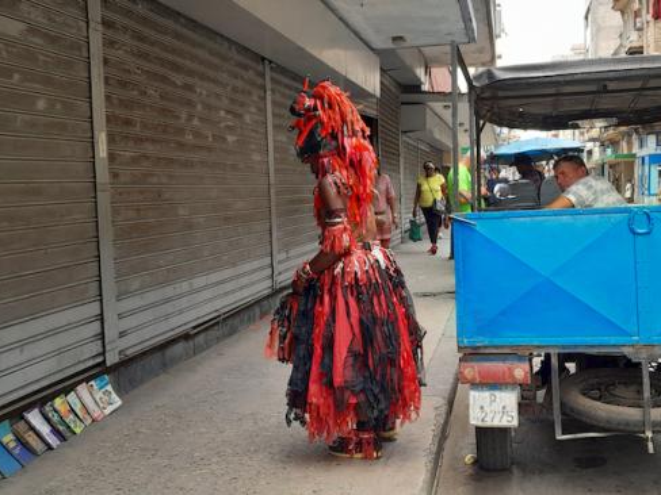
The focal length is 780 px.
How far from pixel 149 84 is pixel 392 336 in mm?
3060

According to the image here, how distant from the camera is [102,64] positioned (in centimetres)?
515

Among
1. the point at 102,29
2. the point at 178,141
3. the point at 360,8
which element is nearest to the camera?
the point at 102,29

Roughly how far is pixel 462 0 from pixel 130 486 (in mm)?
7231

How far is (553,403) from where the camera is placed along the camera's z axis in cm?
396

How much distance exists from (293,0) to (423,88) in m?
11.8

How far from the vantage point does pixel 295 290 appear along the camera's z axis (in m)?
4.01

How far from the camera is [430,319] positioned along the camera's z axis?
8.37 meters

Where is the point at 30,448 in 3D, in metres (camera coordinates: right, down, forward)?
(-1.64, 1.10, 4.25)

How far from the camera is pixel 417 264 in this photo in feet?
44.2

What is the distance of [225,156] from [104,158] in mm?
2401

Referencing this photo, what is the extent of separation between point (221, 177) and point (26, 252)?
3.19 m

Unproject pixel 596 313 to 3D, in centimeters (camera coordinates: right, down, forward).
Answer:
(128, 32, 373)

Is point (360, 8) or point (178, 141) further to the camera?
point (360, 8)

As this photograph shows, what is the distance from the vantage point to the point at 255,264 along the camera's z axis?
8.26 metres

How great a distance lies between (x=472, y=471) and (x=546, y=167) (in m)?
17.3

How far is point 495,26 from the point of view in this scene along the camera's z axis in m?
14.9

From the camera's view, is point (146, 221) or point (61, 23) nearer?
point (61, 23)

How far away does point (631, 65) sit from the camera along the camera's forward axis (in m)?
4.84

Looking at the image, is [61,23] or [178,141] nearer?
[61,23]

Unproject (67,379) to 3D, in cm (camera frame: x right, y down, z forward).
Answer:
(-160, 80, 471)

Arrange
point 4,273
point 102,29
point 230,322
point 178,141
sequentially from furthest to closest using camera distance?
point 230,322 > point 178,141 > point 102,29 > point 4,273

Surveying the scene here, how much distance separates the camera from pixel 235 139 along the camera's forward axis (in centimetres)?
769
